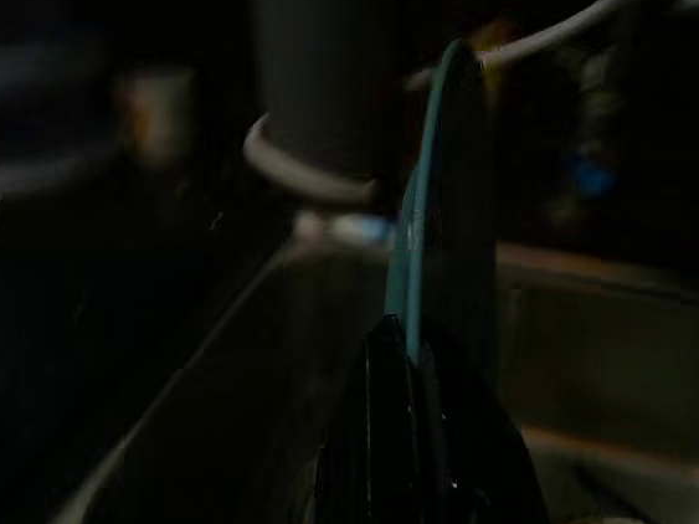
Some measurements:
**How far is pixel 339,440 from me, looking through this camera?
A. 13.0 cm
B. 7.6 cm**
B

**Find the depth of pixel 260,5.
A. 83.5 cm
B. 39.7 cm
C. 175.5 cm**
B

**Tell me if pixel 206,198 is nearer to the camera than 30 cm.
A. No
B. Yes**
A

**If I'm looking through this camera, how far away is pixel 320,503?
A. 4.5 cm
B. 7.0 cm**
B

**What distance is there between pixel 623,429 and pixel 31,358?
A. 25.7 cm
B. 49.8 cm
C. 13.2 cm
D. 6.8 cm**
B

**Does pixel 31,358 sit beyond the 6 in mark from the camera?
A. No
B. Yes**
B

